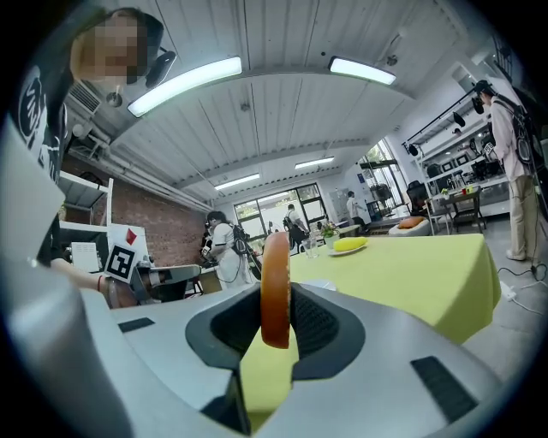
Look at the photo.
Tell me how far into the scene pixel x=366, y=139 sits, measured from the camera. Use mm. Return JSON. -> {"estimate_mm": 3052}
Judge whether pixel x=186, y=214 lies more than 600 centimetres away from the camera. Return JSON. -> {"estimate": false}
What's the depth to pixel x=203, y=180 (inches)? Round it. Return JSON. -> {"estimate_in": 111}
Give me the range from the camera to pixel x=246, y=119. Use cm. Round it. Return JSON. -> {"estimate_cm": 179}
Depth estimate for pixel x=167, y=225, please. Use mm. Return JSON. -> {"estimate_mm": 2453}
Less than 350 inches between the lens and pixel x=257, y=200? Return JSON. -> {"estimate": true}
